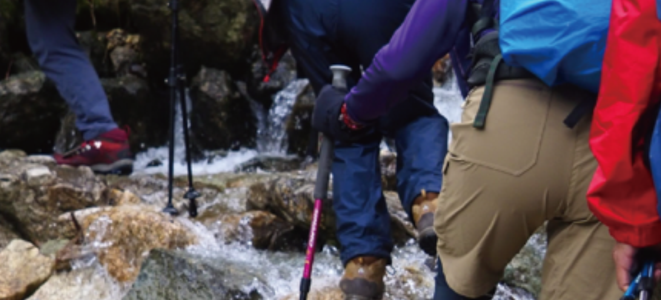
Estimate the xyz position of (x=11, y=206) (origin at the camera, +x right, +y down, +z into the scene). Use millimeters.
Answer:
(-1693, 299, 6030)

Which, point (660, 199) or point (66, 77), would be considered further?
point (66, 77)

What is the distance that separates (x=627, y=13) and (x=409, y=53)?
102cm

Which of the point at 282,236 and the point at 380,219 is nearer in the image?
the point at 380,219

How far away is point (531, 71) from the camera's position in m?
2.72

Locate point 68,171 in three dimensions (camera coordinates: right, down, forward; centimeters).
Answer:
(-142, 11, 613)

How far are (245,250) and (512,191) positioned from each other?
2.98 meters

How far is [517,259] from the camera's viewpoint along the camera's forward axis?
16.6ft

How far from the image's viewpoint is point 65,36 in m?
6.34

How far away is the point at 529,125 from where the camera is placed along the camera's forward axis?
9.30 ft

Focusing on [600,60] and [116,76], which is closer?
[600,60]

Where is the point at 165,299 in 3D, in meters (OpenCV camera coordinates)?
(-0.70, 0.62, 4.81)

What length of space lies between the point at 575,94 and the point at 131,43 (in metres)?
5.76

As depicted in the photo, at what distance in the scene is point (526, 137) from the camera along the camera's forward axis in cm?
284

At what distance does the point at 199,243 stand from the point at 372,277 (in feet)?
4.22

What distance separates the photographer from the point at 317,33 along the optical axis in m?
4.77

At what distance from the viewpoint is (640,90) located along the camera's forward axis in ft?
7.35

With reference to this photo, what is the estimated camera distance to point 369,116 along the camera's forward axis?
344 centimetres

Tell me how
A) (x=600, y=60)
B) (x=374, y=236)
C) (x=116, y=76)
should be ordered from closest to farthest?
(x=600, y=60)
(x=374, y=236)
(x=116, y=76)

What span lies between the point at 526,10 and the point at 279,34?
8.00ft

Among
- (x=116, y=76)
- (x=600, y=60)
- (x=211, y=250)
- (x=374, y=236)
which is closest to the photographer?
(x=600, y=60)

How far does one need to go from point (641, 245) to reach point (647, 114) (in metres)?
0.29

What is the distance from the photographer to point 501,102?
2.88m
